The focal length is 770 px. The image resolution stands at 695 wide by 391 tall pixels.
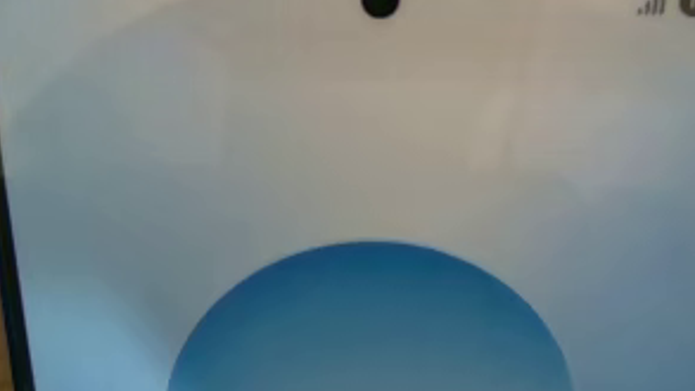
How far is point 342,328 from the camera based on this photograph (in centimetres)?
8.2

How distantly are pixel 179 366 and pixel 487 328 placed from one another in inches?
1.34

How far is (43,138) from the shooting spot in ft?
0.253

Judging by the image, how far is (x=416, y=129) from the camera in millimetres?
78

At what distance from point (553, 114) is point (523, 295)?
0.019 metres

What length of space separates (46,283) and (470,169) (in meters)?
0.046

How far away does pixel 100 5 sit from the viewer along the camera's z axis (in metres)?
0.074

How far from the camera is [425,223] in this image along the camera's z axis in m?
0.080

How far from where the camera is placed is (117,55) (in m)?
0.075

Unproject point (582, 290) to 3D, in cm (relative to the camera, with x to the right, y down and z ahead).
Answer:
(2.5, 1.0, 8.3)

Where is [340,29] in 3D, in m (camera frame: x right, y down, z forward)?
(-0.001, -0.016, 0.075)

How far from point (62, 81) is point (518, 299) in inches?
2.04

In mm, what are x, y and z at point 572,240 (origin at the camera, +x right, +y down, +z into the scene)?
(24, 5, 81)

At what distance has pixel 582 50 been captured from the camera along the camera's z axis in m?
0.076

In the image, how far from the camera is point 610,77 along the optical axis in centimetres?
7.7

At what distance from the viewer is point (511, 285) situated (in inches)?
3.23
